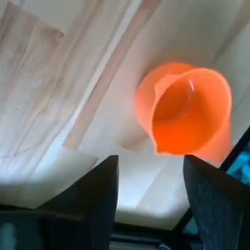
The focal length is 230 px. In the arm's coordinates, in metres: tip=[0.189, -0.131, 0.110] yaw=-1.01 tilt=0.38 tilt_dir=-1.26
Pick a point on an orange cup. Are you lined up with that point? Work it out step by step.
Orange cup: pixel (187, 115)
Spot straight below the gripper: (96, 94)
Error right in the picture ≈ 0.097 m
Error up in the picture ≈ -0.031 m
Picture right, in the arm's axes = (cos(yaw), sin(yaw)) = (cos(-1.01), sin(-1.01)) = (0.532, -0.847)
Picture up, in the arm's axes = (-sin(yaw), cos(yaw)) = (0.847, 0.532)
Move = error right · picture right + error up · picture up = 0.097 · (0.532, -0.847) + (-0.031) · (0.847, 0.532) = (0.025, -0.099) m
Goal = tip + move = (0.189, -0.131) + (0.025, -0.099) = (0.214, -0.230) m
Length of the move = √(0.025² + (-0.099)²) = 0.102 m
Lined up (within 0.02 m)? 0.102 ≥ 0.02, so no
